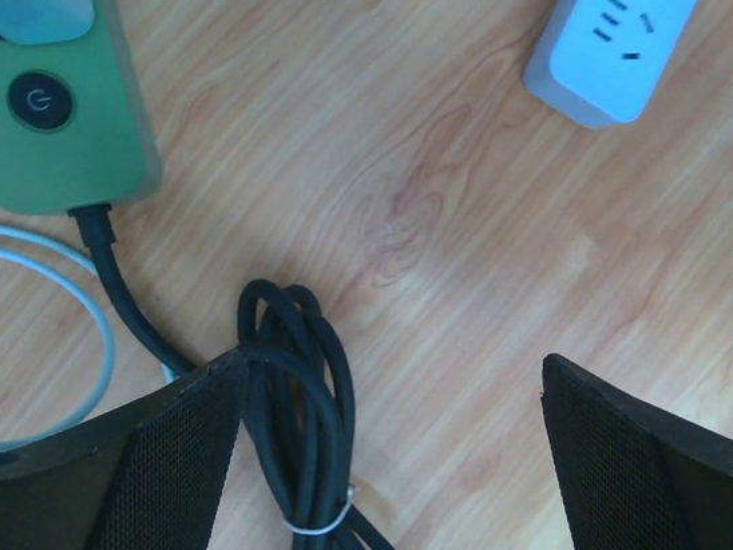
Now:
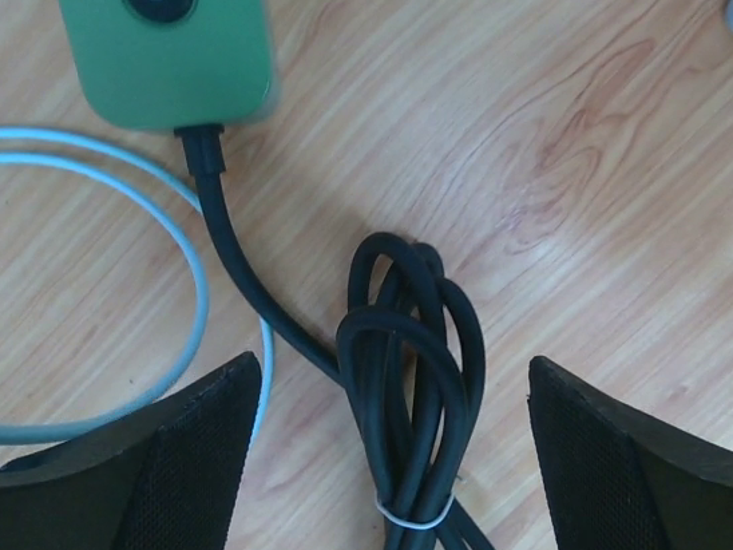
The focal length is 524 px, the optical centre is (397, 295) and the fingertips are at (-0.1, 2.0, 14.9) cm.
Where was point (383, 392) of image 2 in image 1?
[273, 414]
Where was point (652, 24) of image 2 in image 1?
[467, 93]
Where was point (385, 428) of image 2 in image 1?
[277, 445]
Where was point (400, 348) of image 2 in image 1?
[287, 375]
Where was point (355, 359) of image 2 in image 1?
[244, 387]
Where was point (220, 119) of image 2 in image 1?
[106, 200]
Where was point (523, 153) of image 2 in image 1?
[377, 203]
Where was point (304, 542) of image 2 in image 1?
out of view
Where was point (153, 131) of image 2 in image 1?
[50, 214]
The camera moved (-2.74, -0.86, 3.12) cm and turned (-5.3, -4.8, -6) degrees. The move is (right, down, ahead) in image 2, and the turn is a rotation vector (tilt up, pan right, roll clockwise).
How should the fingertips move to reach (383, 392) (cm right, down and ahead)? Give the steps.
Match in image 1: (273, 414)
Lens distortion: small
With the camera's turn undone = (273, 414) rotated by (5.3, 4.8, 6) degrees = (311, 352)
Parallax in x = 311 - 383 = -72 px
Pixels from centre = 311 - 397 = -86 px
Depth = (focal length * move right - pixels from centre * move ahead) / parallax = (524 * (-2.74) - (-86) * 3.12) / (-72) = (-1435.76 - (-268.32)) / (-72) = -1167.44 / (-72) = 16.2 cm
Right of the camera = (x - centre x) * depth / focal length = (383 - 397) * 16.2 / 524 = -0.4 cm
Down from the camera = (y - centre y) * depth / focal length = (392 - 295) * 16.2 / 524 = 3.0 cm
From the fingertips = (right, down, depth) - fingertips = (-0.4, 3.0, 16.2) - (-0.1, 2.0, 14.9) = (-0.3, 1.0, 1.3) cm
Is that point where the fingertips would close? maybe
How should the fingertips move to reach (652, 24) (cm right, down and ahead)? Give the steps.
Match in image 1: (467, 93)
Lens distortion: small
With the camera's turn undone = (467, 93) rotated by (5.3, 4.8, 6) degrees = (541, 43)
Parallax in x = 541 - 652 = -111 px
Pixels from centre = 541 - 397 = 144 px
Depth = (focal length * move right - pixels from centre * move ahead) / parallax = (524 * (-2.74) - 144 * 3.12) / (-111) = (-1435.76 - 449.28) / (-111) = -1885.04 / (-111) = 17.0 cm
Right of the camera ~ 8.4 cm
Down from the camera ~ -8.9 cm
From the fingertips = (right, down, depth) - fingertips = (8.4, -8.9, 17.0) - (-0.1, 2.0, 14.9) = (8.5, -10.9, 2.1) cm
Is that point where the fingertips would close? no
